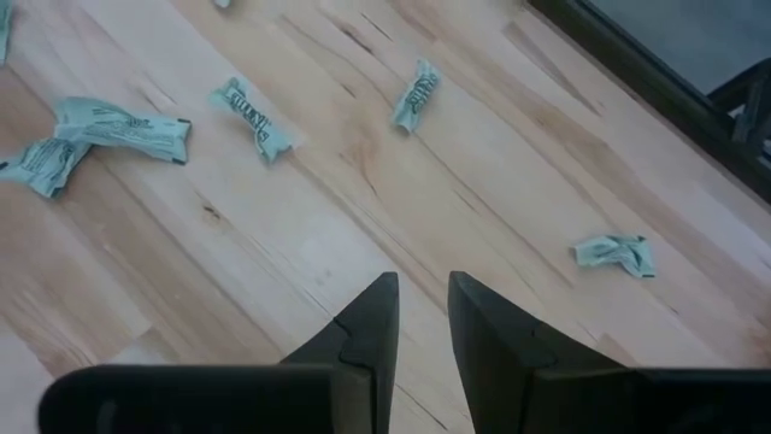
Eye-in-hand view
Prompt: what sideways move puts the gripper in line with the pale green sachet located at 94,122, in centimeters? No need to be exact. Reply in plain English.
Response: Maybe 17 cm left.

Prompt: To point directly at the pale green sachet located at 94,122, which way does the arm need to shift in the wrist camera view, upward or downward? Reply in plain English.
Response: Nudge it up.

Prompt: 20 cm forward along the gripper axis — would that still leave it short of the pale green sachet located at 94,122?
Response: No.

